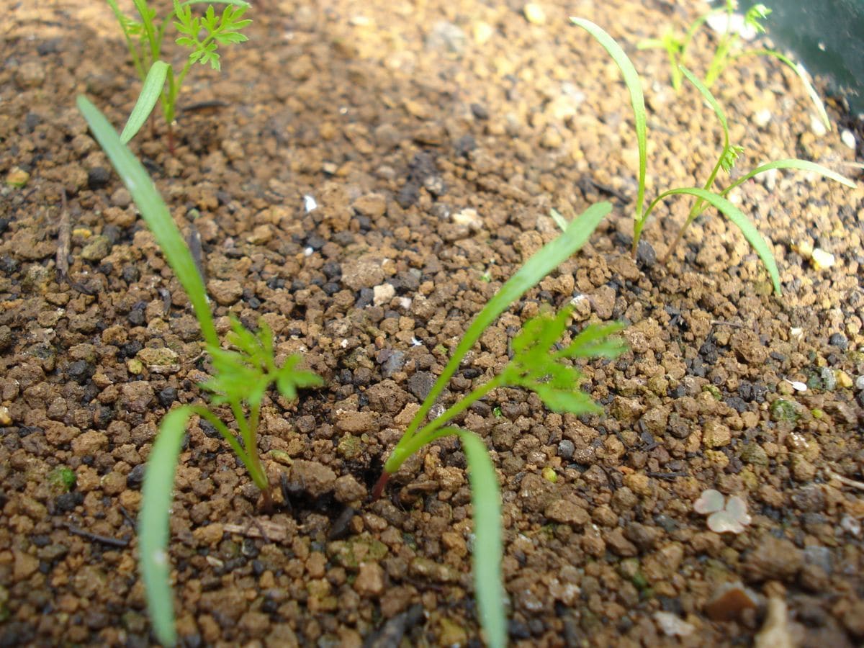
| depth separation the green seedling leaf near (153,214) to the small twig in soil near (63,240) (cm) | 3.1 |
| distance the spot at (362,495) to the spot at (385,385) (cm) | 1.4 |
| depth of the tiny seedling sprout near (721,163) (cm) | 11.7 |
| viewer distance to the spot at (385,385) (cm) | 11.0 |
